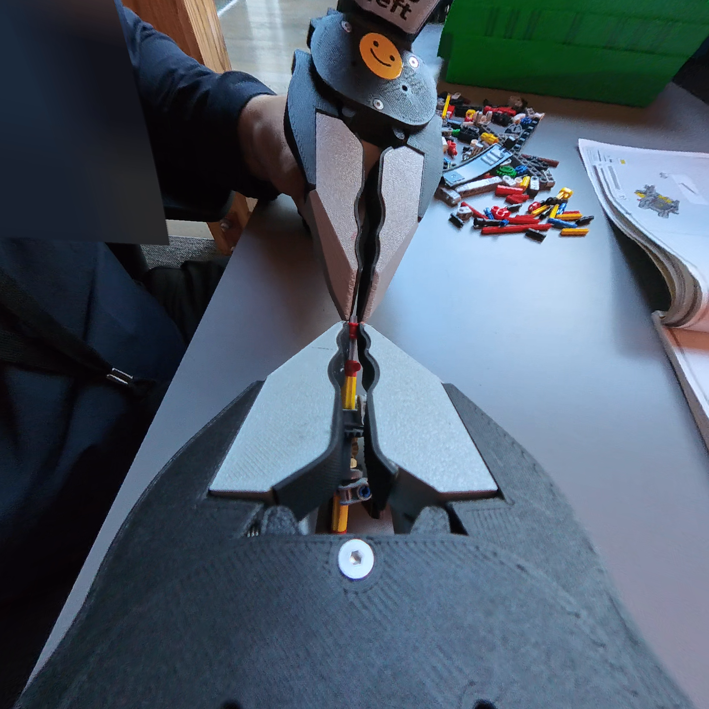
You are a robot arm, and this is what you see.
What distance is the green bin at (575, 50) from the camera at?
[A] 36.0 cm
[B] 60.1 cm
[A]
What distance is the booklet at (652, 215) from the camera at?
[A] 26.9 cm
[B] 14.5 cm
[A]
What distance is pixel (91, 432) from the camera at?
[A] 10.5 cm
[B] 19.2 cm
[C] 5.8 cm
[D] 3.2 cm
[B]
